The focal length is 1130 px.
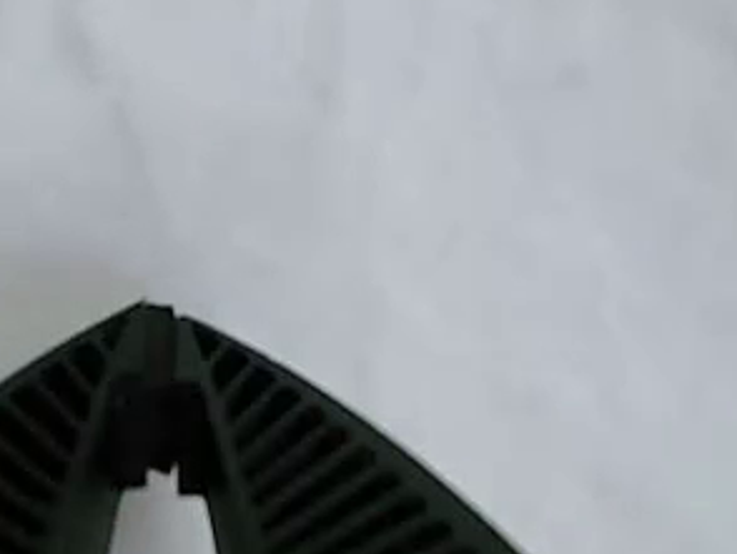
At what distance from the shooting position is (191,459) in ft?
0.373

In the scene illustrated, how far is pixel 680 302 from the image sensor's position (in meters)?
0.137

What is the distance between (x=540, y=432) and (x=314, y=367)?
0.027m

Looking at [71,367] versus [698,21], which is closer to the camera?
[71,367]

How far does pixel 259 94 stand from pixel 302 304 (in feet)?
0.085

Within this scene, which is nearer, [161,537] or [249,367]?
[249,367]

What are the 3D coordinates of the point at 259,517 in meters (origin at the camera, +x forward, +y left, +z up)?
(0.096, 0.009, -0.020)

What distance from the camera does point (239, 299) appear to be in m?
0.137

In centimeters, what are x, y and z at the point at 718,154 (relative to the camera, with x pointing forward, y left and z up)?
(13.6, -4.0, 1.4)

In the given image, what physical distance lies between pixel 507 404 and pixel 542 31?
44mm

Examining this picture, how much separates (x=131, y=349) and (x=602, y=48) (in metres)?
0.065

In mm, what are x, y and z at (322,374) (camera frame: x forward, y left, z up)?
(137, 6, -12)

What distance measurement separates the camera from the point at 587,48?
135mm

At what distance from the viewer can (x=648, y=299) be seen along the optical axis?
13.7 centimetres

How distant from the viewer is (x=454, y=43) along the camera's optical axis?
0.442 ft

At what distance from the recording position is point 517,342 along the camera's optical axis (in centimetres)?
13.7

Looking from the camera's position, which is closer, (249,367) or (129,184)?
(249,367)

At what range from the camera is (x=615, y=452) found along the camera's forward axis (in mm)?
138

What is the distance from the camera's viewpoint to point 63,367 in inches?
4.48

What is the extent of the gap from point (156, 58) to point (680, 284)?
6.7cm

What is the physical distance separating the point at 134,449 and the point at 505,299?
0.158 ft
